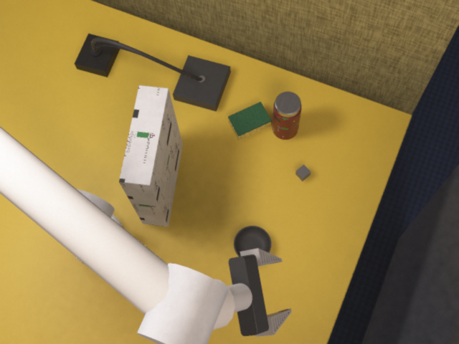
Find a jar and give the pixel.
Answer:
(286,115)

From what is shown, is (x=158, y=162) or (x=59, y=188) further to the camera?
(x=158, y=162)

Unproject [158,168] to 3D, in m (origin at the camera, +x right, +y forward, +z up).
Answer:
(-0.138, 1.234, 0.008)

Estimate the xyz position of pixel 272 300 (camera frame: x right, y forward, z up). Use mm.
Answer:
(91, 1362, -275)

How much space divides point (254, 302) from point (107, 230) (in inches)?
10.33

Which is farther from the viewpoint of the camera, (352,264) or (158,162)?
(352,264)

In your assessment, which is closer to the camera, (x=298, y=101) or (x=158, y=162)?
(x=158, y=162)

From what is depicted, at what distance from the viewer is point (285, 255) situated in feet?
4.58

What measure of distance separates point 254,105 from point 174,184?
26.5 cm

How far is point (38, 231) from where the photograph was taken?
1.44 meters

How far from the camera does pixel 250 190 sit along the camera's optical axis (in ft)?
4.77

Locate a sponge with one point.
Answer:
(249,120)

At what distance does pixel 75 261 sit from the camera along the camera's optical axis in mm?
1409

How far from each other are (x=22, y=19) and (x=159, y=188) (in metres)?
0.69

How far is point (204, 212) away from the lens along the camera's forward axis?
1439 mm

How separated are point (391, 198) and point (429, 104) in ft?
1.41

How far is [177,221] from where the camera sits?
1.43m

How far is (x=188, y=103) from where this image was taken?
60.48 inches

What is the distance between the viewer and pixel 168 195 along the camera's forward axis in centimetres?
138.0
